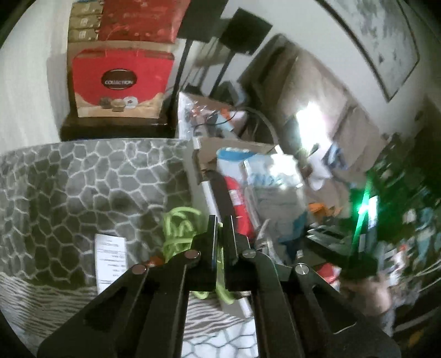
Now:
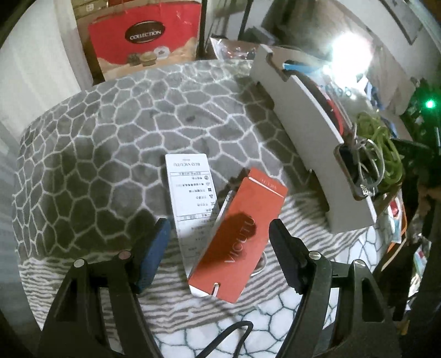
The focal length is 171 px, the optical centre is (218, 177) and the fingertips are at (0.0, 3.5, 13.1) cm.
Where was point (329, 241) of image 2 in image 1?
[218, 316]
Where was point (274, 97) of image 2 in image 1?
[192, 192]
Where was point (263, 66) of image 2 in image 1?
[190, 160]
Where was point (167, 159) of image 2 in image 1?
[96, 237]
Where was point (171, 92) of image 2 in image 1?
[110, 174]
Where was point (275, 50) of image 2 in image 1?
[206, 142]
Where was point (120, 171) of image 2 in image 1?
[67, 236]
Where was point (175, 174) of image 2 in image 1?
[100, 250]
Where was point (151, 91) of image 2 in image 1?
[96, 167]
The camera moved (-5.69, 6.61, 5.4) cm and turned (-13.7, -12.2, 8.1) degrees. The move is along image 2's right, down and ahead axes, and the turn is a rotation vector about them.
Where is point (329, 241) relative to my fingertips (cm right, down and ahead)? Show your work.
In image 1: (218, 316)
Lens distortion: too large to triangulate
Depth by eye ~ 14.7 cm
Right of the camera ~ 11.9 cm
Down from the camera ~ 6.9 cm
From the fingertips = (right, down, depth) - fingertips = (11.9, 6.9, 14.7) - (0.0, 3.5, 13.1) = (11.9, 3.4, 1.6) cm
Between the fingers? no
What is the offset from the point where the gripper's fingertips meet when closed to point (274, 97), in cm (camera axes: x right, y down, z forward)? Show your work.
In image 1: (192, 192)
Lens distortion: too large to triangulate
Depth by eye ~ 19.1 cm
Right of the camera ~ 7.0 cm
Down from the camera ~ -10.2 cm
From the fingertips = (right, down, depth) - fingertips = (7.0, -10.2, 19.1) - (0.0, 3.5, 13.1) = (7.0, -13.7, 6.0) cm
Between the fingers? no
